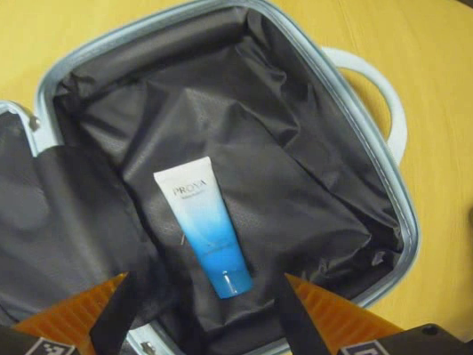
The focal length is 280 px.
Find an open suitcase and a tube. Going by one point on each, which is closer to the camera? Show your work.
Open suitcase: pixel (394, 199), depth ≈ 18.0 cm
Tube: pixel (204, 226), depth ≈ 22.4 cm
Depths: 18.0 < 22.4
Closer: open suitcase
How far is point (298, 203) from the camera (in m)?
0.241
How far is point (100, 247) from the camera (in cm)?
17.5
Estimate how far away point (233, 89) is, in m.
0.258
